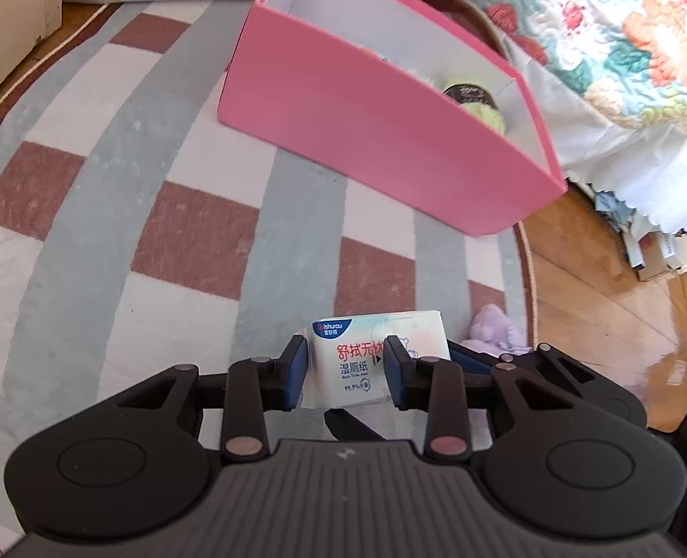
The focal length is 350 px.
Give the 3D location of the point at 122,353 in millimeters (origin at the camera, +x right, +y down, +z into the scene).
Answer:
(-121, 43, 161)

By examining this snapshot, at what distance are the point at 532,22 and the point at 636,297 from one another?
0.693 m

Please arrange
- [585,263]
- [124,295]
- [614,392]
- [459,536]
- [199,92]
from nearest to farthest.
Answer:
[459,536] < [614,392] < [124,295] < [199,92] < [585,263]

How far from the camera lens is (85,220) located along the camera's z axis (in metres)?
0.171

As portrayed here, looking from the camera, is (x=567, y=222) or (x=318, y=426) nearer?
(x=318, y=426)

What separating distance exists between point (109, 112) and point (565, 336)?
54.2 cm

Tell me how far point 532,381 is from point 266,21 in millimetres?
221

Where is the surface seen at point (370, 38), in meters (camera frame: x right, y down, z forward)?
(0.031, -0.278, 0.334)

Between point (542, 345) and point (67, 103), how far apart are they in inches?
14.90

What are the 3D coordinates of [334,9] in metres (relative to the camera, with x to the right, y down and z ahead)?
(-0.010, -0.301, 0.303)

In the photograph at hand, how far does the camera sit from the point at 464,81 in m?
0.342

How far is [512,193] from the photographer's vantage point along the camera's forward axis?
0.873ft

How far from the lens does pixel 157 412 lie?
0.065 metres

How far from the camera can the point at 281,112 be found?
22.9 cm

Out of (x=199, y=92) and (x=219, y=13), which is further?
(x=219, y=13)

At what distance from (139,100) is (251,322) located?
0.650 ft

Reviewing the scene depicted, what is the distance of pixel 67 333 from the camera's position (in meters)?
0.147

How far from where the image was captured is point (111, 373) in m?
0.154

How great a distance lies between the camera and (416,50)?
339mm

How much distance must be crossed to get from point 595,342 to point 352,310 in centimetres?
42.8

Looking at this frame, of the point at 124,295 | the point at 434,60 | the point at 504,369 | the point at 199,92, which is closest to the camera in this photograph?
the point at 504,369

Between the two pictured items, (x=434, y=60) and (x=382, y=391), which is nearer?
(x=382, y=391)

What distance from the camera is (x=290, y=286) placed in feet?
0.741
